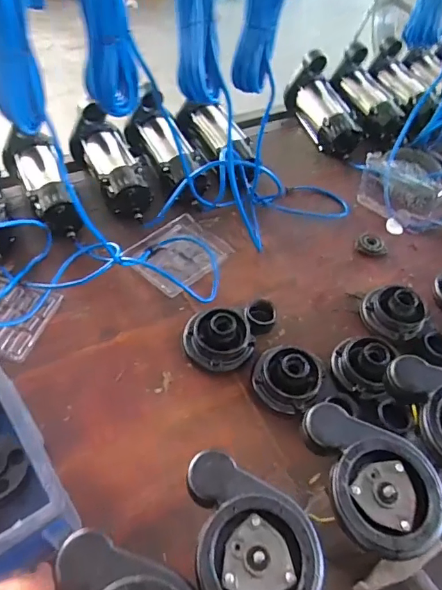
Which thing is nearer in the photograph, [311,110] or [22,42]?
[22,42]

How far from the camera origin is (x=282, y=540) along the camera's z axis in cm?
44.2

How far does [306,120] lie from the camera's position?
1233 mm

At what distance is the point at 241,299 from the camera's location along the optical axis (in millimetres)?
837

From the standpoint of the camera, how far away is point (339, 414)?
526 mm

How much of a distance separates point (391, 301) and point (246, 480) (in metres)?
0.457

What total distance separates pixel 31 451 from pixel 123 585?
0.187 metres

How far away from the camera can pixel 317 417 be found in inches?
20.40

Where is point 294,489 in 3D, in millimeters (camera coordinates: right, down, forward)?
(106, 278, 649)

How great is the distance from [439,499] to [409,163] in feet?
3.045

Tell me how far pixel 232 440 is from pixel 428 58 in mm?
1261

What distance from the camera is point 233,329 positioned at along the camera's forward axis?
734 millimetres

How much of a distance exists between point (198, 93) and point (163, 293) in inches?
13.94

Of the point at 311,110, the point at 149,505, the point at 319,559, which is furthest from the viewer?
the point at 311,110

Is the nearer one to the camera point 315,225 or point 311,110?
point 315,225

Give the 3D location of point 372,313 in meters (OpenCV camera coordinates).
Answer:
(0.269, 0.034, 0.805)

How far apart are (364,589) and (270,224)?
2.277 ft

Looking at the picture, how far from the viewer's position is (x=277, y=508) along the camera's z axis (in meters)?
0.452

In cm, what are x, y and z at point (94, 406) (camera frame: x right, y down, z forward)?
(-19.5, 17.2, 69.8)

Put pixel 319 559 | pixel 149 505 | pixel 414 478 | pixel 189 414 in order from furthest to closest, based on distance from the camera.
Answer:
pixel 189 414 → pixel 149 505 → pixel 414 478 → pixel 319 559

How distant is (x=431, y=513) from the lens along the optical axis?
0.461 m

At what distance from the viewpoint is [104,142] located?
39.87 inches

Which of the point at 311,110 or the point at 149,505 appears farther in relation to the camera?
the point at 311,110
